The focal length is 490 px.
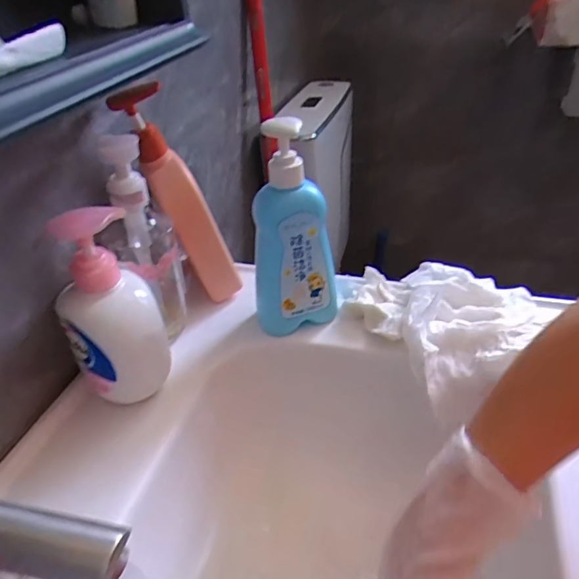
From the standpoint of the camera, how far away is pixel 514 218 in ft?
4.490

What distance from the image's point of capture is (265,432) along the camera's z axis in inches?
18.55

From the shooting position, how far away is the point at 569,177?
1.198m

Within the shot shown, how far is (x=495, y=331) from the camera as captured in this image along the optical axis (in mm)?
447

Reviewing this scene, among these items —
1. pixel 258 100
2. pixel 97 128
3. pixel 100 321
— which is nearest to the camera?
pixel 100 321

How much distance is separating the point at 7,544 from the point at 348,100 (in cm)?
101.8

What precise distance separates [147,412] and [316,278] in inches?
8.13

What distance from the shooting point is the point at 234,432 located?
472 millimetres

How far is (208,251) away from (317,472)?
9.81 inches

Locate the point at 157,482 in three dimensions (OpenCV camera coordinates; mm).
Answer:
(-123, 180, 454)

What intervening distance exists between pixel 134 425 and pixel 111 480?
0.168 feet

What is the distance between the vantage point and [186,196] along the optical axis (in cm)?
48.1

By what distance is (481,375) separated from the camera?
432 mm

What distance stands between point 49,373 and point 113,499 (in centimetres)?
12.7

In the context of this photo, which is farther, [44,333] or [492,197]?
[492,197]

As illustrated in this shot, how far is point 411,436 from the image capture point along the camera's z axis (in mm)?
446

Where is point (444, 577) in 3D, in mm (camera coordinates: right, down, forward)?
(88, 163, 278)

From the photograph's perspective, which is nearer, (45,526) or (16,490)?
(45,526)

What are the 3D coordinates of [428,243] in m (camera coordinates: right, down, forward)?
(0.443, -0.145, 1.558)

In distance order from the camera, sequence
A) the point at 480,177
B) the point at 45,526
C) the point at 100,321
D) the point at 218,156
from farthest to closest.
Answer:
the point at 480,177, the point at 218,156, the point at 100,321, the point at 45,526

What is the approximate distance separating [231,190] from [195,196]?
0.281 meters

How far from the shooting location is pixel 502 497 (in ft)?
0.932

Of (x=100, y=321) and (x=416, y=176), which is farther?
(x=416, y=176)
